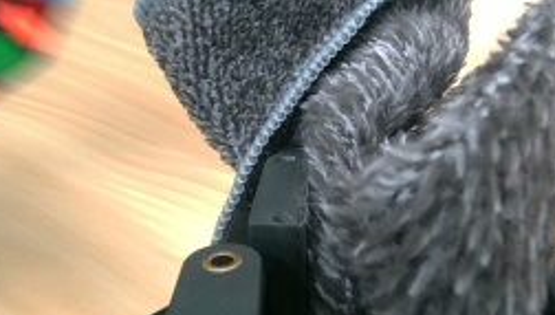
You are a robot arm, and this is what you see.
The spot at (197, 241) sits 23.4 cm from the camera.
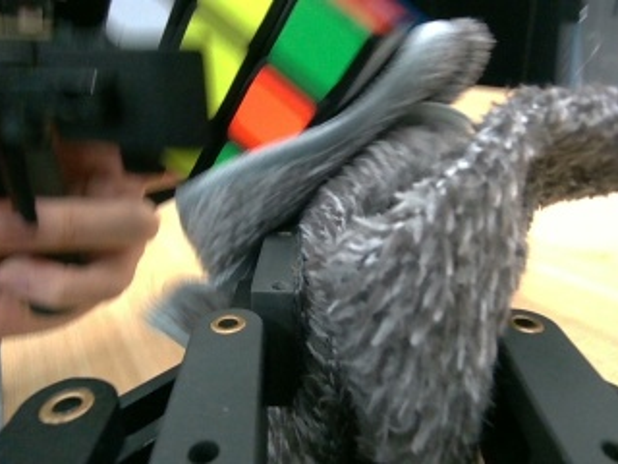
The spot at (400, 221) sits 6.4 cm from the camera.
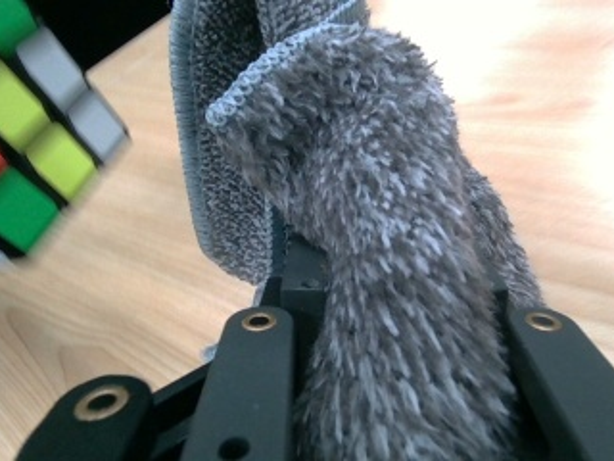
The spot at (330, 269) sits 7.8 cm from the camera.
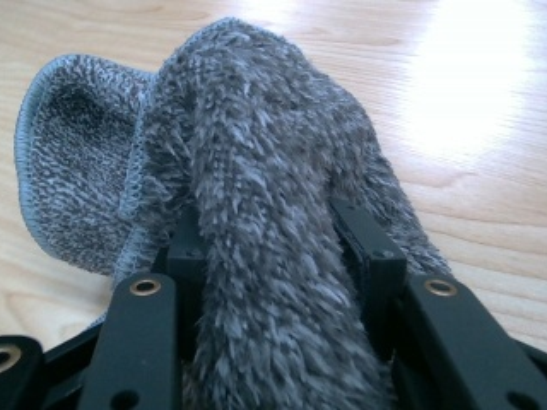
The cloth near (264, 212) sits 7.3 cm from the camera.
